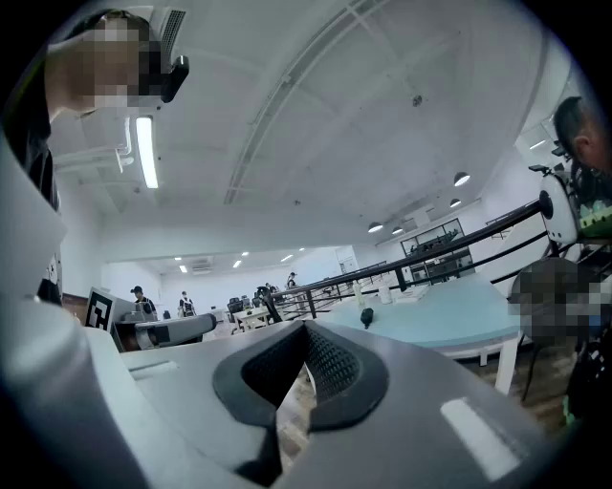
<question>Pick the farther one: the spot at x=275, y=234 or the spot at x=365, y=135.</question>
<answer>the spot at x=275, y=234</answer>
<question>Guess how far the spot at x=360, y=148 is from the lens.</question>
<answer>approx. 9.7 feet</answer>
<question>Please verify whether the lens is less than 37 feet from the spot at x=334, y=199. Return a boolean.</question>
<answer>true</answer>
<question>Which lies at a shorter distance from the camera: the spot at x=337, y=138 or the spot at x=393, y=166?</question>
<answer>the spot at x=337, y=138</answer>
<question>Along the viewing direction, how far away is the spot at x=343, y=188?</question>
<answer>approx. 14.3 feet</answer>
